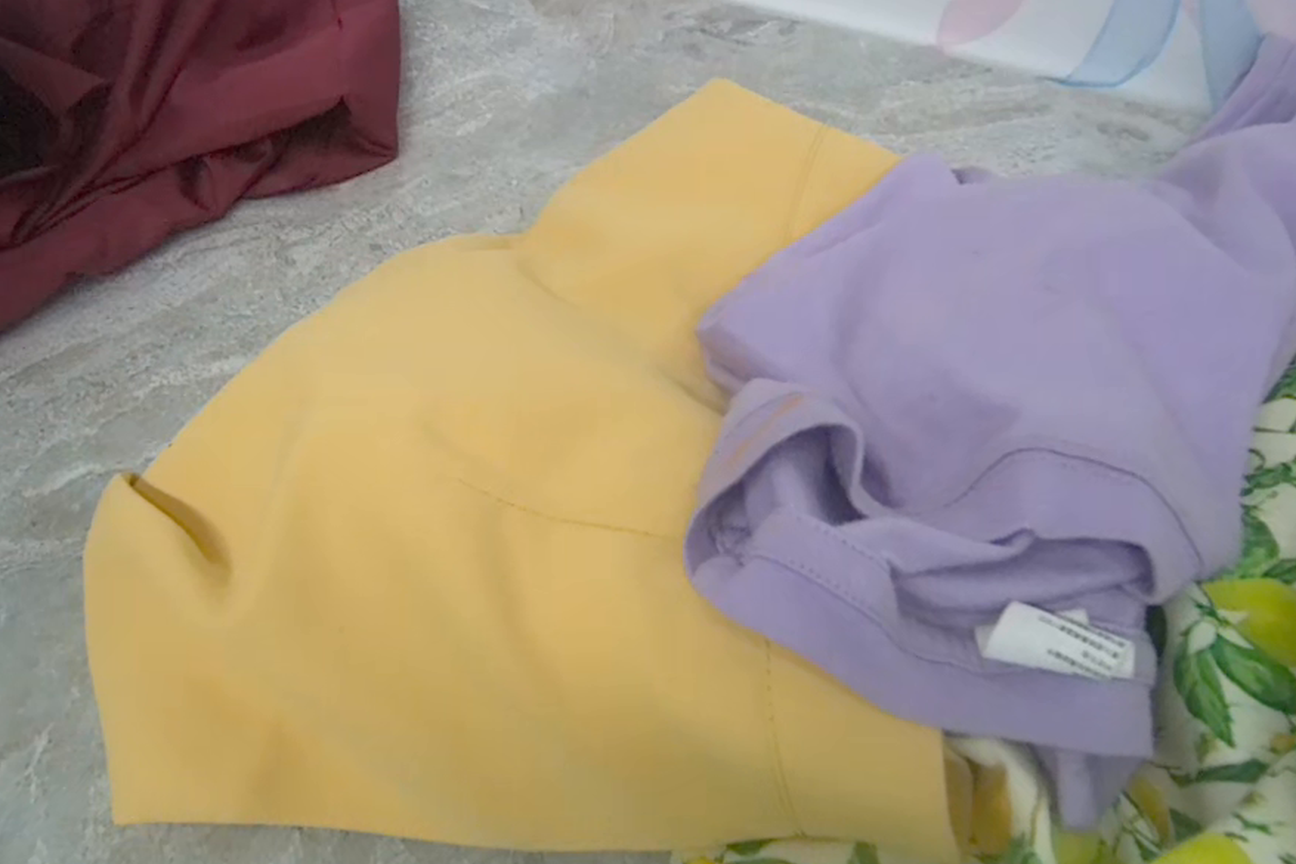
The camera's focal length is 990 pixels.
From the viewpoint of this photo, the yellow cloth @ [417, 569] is 0.250 meters away.
